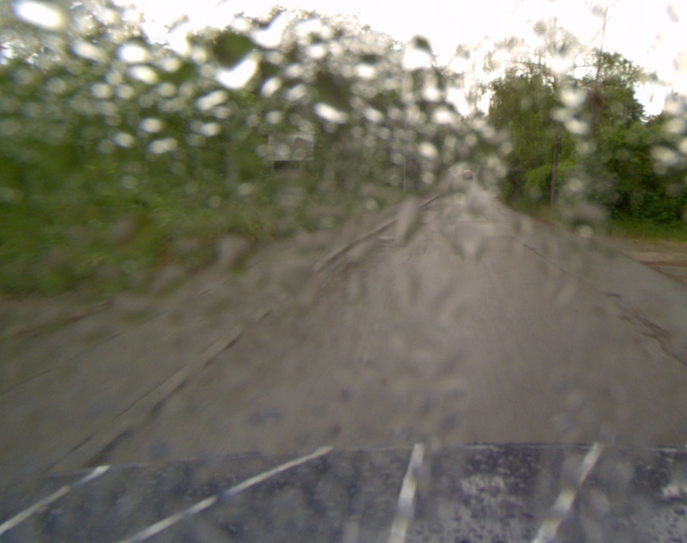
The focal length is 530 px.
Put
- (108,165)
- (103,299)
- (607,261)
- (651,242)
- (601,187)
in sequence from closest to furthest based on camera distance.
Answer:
(103,299) → (607,261) → (108,165) → (651,242) → (601,187)

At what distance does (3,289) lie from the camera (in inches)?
273

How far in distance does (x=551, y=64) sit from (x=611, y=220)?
10.3 metres

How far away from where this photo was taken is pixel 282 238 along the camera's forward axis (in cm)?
1203

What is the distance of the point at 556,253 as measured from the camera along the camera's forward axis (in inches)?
403

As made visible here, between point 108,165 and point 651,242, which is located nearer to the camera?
point 108,165

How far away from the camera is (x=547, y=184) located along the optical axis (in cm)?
1756

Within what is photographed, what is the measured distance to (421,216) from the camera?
834 inches

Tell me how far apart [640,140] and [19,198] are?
13.1 m

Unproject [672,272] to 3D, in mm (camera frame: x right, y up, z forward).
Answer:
(5222, -56, 7815)

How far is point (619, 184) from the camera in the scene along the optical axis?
12.5 meters

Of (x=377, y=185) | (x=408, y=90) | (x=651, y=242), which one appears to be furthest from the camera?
(x=408, y=90)

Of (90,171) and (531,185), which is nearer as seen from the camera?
(90,171)

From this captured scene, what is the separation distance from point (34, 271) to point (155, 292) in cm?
135

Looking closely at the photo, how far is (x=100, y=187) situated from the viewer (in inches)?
347

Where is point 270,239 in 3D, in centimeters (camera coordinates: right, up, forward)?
(-129, 65, 1040)

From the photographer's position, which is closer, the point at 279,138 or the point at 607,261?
the point at 607,261

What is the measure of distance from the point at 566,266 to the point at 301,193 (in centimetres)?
910

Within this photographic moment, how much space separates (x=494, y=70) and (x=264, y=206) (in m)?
14.2

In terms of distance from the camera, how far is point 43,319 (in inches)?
254

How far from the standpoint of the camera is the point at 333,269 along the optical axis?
9.43 m

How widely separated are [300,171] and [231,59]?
1059cm

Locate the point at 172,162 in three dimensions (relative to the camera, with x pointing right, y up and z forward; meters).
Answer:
(-3.93, 2.63, 12.99)
